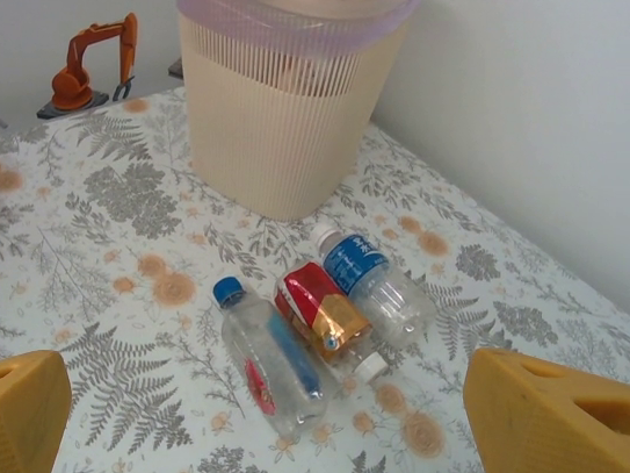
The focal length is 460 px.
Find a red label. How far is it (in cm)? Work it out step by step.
Pixel: (256, 384)
Opposite edges: (246, 364), (271, 414)
Span in the image = √((271 − 246)² + (414 − 364)²) = 56 px
Physical span ≈ 4.8 cm
Depth = focal length × physical span ÷ span in the image = 460 × 4.8 ÷ 56 = 39.4 cm
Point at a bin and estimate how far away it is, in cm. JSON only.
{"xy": [288, 64], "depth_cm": 43.5}
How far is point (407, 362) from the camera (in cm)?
48.2
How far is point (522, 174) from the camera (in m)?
0.662
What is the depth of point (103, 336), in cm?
46.4
